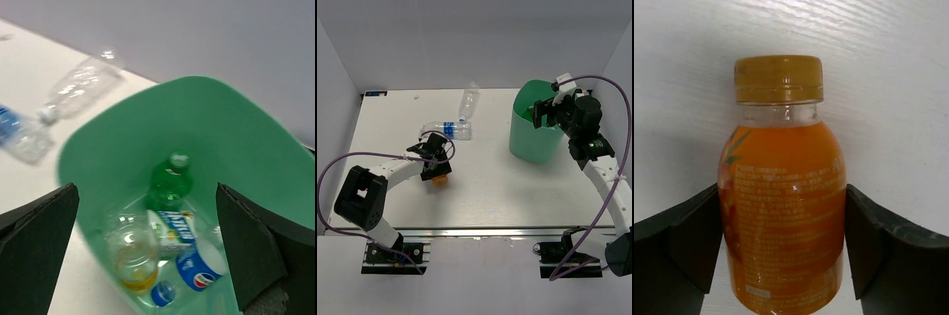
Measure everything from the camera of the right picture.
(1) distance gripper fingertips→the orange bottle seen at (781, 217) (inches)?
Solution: 1.8 in
